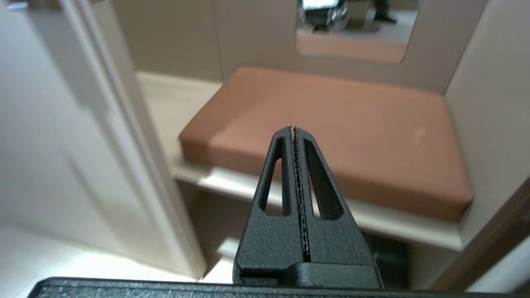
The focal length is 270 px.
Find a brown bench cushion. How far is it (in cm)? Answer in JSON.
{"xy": [378, 124], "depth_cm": 69.8}
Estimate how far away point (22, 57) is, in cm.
44.5
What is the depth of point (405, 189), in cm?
55.6
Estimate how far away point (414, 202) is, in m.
0.567
